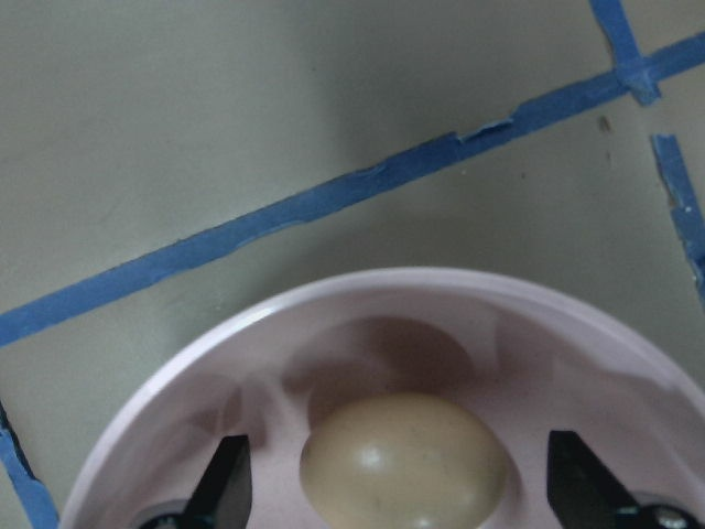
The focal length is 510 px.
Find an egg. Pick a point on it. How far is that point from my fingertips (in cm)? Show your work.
Where the fingertips would meet: pixel (394, 449), depth ≈ 16.0 cm
Egg: pixel (398, 460), depth ≈ 14.0 cm
Ahead = object depth - fingertip depth = 14.0 - 16.0 = -2.0 cm
Right of the fingertips ≈ -0.1 cm
Down from the fingertips ≈ -0.4 cm
Straight-line distance = √(ahead² + right² + down²) = √((-2.0)² + (-0.1)² + (-0.4)²) = 2.0 cm
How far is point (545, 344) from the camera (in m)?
0.163
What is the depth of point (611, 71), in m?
0.167
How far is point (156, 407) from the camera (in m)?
0.146
